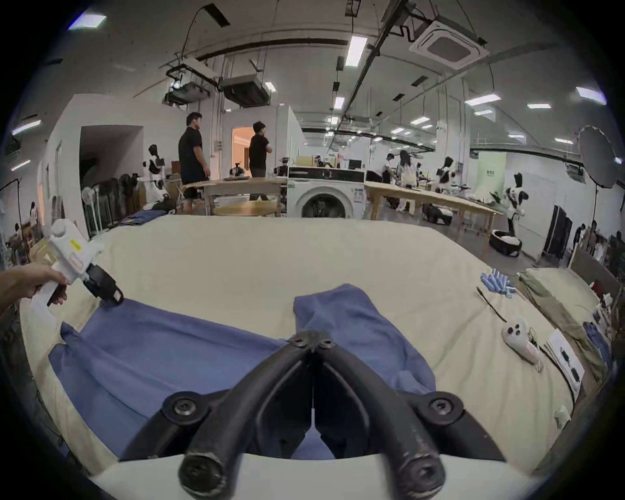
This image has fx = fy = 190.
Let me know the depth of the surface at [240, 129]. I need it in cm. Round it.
about 522 centimeters
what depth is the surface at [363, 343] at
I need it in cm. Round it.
about 25 centimeters
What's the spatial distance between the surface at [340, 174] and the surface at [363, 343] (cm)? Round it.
about 125 centimeters
